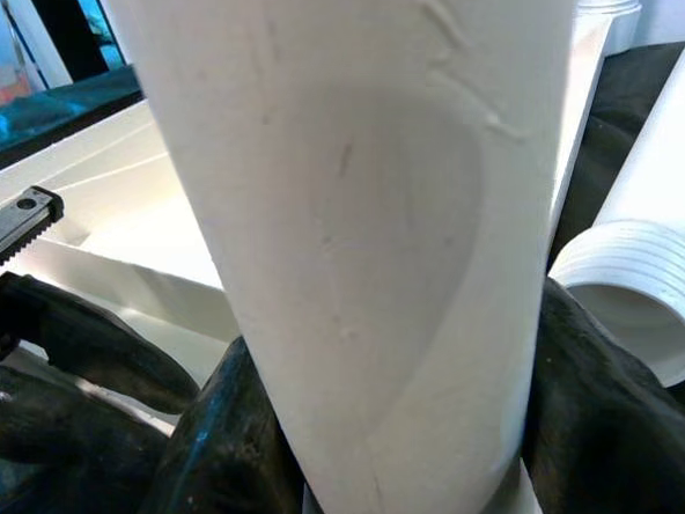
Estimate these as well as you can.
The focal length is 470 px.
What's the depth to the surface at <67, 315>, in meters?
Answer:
roughly 0.164 metres
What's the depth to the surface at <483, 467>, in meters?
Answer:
roughly 0.061 metres
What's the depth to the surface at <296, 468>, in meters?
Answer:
roughly 0.064 metres
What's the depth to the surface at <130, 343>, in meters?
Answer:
roughly 0.165 metres
